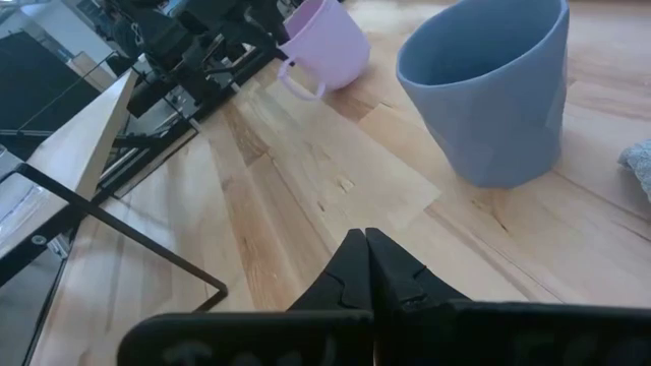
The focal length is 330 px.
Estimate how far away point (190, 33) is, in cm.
58.1
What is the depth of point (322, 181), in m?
0.330
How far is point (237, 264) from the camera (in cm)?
31.9
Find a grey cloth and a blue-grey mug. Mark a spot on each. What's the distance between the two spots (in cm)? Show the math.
Grey cloth: at (632, 162), depth ≈ 16.6 cm
Blue-grey mug: at (482, 57), depth ≈ 22.4 cm
Offset in the image plane ≈ 9.0 cm
Depth offset = 22.4 − 16.6 = 5.8 cm
Distance = √(offset in the image plane² + depth offset²) = √(9.0² + 5.8²) = 10.7 cm
